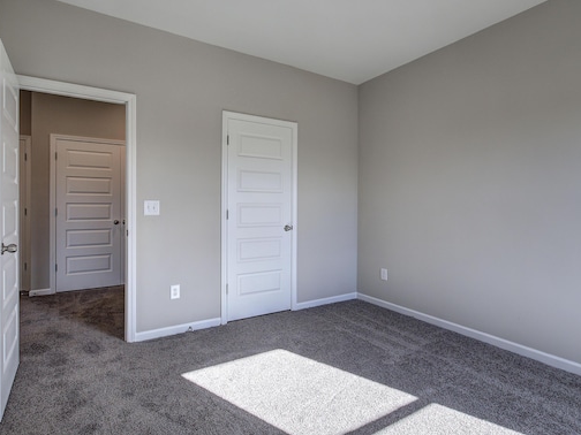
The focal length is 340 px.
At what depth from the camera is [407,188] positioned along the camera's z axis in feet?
12.1

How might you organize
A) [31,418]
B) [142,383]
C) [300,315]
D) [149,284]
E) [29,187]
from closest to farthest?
[31,418]
[142,383]
[149,284]
[300,315]
[29,187]

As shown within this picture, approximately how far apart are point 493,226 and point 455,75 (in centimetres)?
142

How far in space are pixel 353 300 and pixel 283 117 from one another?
2.32 metres

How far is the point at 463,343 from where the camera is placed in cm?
299

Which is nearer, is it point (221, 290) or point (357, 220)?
point (221, 290)

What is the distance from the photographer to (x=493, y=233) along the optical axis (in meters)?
2.95

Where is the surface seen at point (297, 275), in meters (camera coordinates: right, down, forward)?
(0.08, 0.65, 3.87)

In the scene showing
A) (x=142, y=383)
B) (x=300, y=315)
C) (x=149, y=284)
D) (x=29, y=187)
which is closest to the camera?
(x=142, y=383)

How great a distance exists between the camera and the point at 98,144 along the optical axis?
4654mm

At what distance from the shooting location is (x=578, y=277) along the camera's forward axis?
248cm

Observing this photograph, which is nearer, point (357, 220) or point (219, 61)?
point (219, 61)

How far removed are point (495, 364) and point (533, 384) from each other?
0.98 feet

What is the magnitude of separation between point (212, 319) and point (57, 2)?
9.60 feet

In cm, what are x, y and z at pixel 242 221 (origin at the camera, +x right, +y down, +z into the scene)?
(-49, 4, 348)

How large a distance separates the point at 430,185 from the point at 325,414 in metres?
2.38

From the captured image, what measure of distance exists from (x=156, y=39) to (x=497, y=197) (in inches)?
127

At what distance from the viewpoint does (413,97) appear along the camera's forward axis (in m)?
3.58

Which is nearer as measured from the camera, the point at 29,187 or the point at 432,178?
the point at 432,178

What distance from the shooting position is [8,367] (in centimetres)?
201

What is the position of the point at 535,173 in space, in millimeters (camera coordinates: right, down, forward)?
(1867, -342, 2668)

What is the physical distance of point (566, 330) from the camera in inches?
100

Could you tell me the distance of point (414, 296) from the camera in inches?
143
